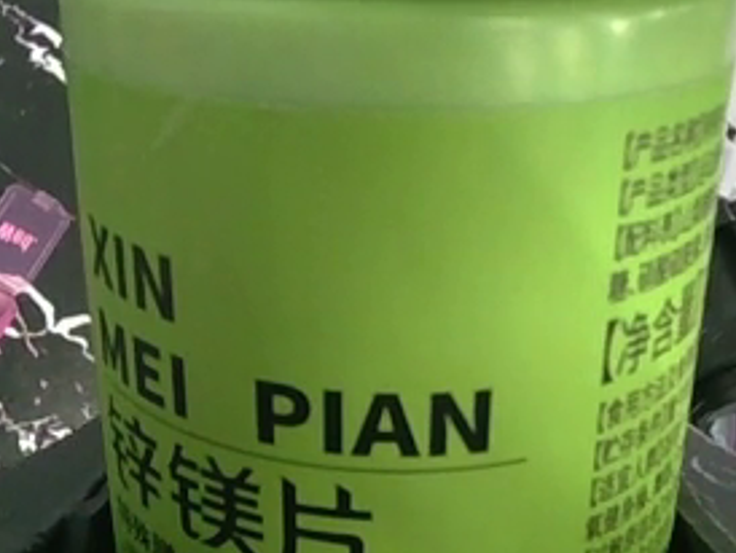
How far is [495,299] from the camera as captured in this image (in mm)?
67

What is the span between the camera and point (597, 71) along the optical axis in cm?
6.3

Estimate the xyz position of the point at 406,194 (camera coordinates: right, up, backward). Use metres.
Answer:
(0.002, 0.005, -0.064)

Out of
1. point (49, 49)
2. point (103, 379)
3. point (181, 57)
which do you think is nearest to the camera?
point (181, 57)

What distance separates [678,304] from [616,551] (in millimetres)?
20

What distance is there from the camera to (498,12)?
0.198 feet

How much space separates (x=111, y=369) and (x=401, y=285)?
2.8 cm

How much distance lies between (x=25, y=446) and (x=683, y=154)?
390 millimetres

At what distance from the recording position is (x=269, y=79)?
0.205ft

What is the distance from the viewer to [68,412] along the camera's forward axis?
1.427ft

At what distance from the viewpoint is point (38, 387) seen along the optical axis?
0.434 metres

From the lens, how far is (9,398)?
42.7 centimetres

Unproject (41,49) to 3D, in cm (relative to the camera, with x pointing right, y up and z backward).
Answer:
(-16.0, 11.2, -51.6)

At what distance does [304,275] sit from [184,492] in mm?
22

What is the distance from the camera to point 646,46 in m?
0.065

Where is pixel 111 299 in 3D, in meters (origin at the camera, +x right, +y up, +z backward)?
(-0.019, -0.002, -0.078)

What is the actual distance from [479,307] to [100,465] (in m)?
0.049

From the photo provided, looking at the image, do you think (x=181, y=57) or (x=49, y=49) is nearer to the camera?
(x=181, y=57)

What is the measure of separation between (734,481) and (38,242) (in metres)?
0.377

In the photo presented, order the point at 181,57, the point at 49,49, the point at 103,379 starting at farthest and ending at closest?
1. the point at 49,49
2. the point at 103,379
3. the point at 181,57

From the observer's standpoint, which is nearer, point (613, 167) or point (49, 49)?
point (613, 167)

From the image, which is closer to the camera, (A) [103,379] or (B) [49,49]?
(A) [103,379]

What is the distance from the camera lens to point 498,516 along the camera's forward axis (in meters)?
0.074
